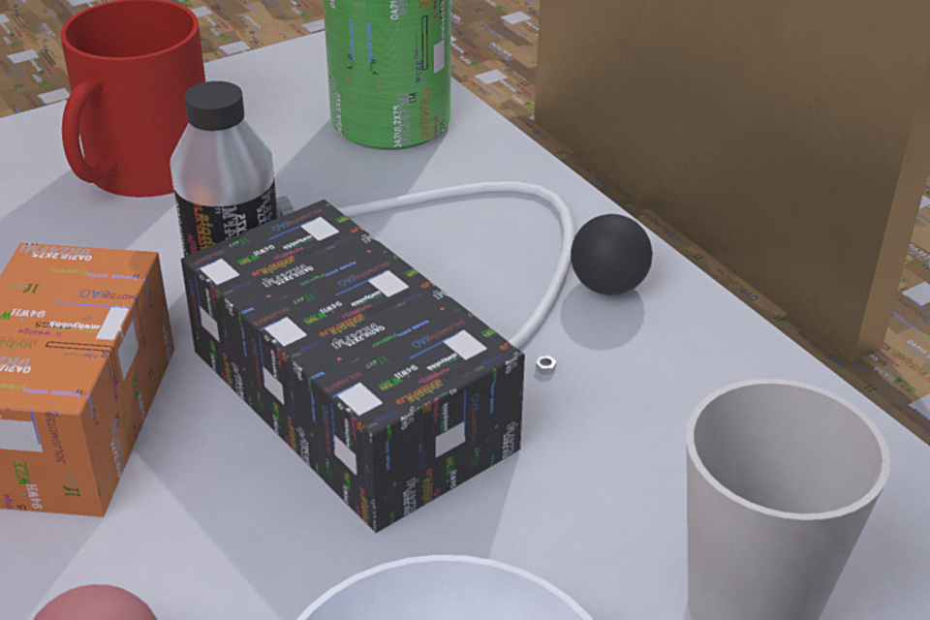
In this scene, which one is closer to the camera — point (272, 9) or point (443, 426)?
point (443, 426)

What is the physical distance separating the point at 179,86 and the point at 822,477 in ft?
1.507

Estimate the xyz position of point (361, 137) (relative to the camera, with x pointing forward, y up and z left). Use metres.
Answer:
(0.885, 0.115, 0.069)

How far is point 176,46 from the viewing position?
0.801 metres

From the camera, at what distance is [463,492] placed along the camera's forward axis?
647 mm

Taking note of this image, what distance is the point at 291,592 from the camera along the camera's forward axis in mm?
598

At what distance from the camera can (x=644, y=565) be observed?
2.009 feet

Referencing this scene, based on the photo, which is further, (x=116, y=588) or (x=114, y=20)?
(x=114, y=20)

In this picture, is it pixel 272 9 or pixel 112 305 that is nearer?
pixel 112 305

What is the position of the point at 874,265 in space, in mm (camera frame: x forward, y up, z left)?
(1678, 56, -517)

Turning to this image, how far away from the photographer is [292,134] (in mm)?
909

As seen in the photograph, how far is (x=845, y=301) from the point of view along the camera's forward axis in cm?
174.7

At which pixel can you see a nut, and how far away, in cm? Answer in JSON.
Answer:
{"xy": [545, 361], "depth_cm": 72.1}

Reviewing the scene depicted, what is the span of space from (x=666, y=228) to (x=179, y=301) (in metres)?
1.351

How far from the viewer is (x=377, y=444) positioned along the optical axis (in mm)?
591

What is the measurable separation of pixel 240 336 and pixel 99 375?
78 millimetres

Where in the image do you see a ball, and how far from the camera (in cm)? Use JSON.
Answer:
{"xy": [611, 254], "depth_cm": 73.9}

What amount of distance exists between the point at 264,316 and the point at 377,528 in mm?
117

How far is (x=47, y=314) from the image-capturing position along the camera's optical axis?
645 mm
